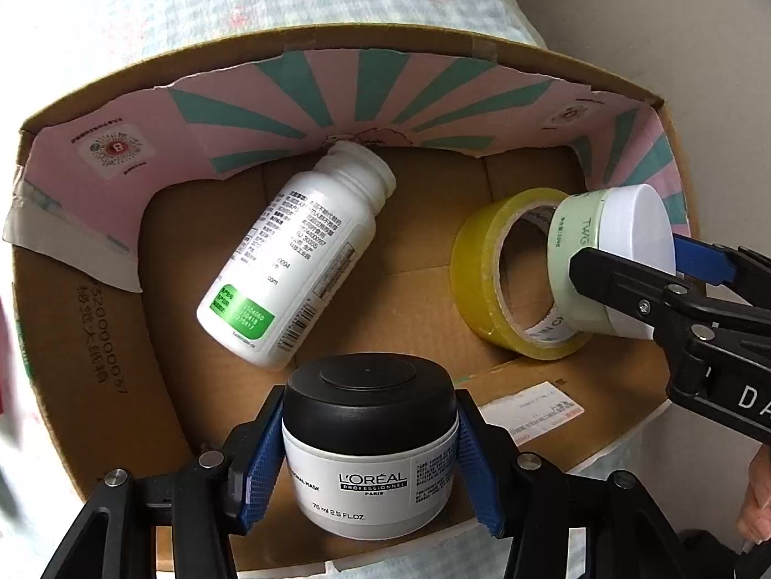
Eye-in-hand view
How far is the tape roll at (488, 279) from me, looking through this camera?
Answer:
15.9 centimeters
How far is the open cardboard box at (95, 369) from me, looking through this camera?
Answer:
10.3 centimeters
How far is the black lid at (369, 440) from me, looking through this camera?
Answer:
7.7 centimeters
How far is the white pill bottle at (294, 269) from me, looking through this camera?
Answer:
13.3 centimeters
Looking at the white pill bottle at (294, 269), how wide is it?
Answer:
4.7 centimeters
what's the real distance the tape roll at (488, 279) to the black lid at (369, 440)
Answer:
11.0 centimeters
